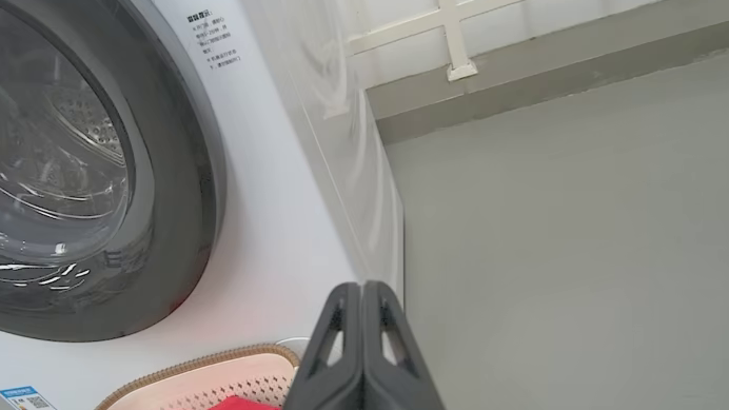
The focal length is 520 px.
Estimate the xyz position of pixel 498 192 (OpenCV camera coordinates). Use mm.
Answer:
(240, -24, 944)

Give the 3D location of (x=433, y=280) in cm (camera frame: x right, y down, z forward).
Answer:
(10.4, 11.6, 79.7)

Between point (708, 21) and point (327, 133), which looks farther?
point (708, 21)

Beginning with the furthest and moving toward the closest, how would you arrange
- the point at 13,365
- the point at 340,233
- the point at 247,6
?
the point at 13,365 → the point at 340,233 → the point at 247,6

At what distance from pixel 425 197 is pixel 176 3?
68.0cm

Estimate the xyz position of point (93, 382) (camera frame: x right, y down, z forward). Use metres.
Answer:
(-0.365, 0.237, 0.668)

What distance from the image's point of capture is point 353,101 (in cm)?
70.8

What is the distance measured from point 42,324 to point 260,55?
16.18 inches

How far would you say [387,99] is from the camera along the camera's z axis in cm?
124.3

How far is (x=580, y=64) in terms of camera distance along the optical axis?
3.961 feet

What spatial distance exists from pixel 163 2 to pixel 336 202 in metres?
0.239

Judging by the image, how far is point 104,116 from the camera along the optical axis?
1.582 feet

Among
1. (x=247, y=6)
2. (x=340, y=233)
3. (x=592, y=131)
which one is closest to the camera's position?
(x=247, y=6)

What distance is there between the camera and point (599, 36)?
1245mm

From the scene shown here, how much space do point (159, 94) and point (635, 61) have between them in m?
1.117

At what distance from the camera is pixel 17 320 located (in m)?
0.568

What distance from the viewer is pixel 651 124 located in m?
0.973

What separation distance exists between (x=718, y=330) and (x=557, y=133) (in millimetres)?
560

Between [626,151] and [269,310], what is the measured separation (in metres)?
0.705

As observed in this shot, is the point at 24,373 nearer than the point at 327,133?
No

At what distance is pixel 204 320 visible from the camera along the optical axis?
0.586 m

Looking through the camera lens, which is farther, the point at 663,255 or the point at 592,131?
the point at 592,131

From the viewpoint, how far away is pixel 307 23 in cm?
56.9
